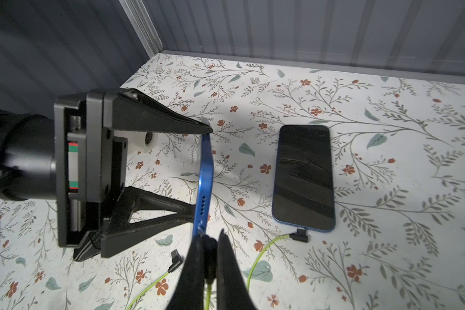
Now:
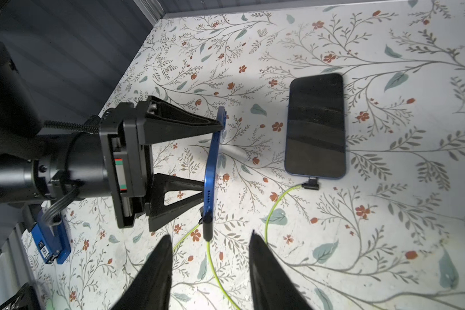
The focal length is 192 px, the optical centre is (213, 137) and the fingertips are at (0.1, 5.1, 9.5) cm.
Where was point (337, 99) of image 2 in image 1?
[324, 149]
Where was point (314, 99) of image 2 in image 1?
[303, 146]
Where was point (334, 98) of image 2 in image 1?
[322, 148]
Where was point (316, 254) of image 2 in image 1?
out of view
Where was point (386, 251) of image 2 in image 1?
out of view
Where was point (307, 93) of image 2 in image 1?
[295, 140]
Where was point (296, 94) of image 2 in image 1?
[285, 140]
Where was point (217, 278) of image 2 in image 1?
out of view
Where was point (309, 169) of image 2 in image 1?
[298, 218]
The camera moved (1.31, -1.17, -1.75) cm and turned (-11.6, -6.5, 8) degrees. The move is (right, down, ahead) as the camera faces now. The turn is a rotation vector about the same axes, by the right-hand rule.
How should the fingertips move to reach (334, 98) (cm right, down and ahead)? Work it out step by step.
Same point in image 1: (322, 148)
Lens distortion: small
Without the rotation = (322, 148) rotated by (11.6, 6.5, -8) degrees = (353, 90)
Disparity in x = 353 − 334 = 19 px
Pixels from centre = 353 − 213 = 140 px
Depth = (focal length × move right − pixels from centre × move ahead) / disparity = (192 × 1.31 − 140 × (-1.75)) / 19 = (251.52 − (-245)) / 19 = 496.52 / 19 = 26.1 cm
Right of the camera ≈ 16.6 cm
Down from the camera ≈ -5.0 cm
From the fingertips = (right, down, depth) − fingertips = (16.6, -5.0, 26.1) − (0.1, 5.1, 9.5) = (16.5, -10.1, 16.6) cm
Between the fingers? no
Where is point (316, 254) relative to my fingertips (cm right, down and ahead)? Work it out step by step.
Same point in image 1: out of view, so can't triangulate
Depth by eye ≈ 21.9 cm
Right of the camera ≈ 11.9 cm
Down from the camera ≈ 12.5 cm
From the fingertips = (right, down, depth) − fingertips = (11.9, 12.5, 21.9) − (0.1, 5.1, 9.5) = (11.8, 7.4, 12.4) cm
Between the fingers? no
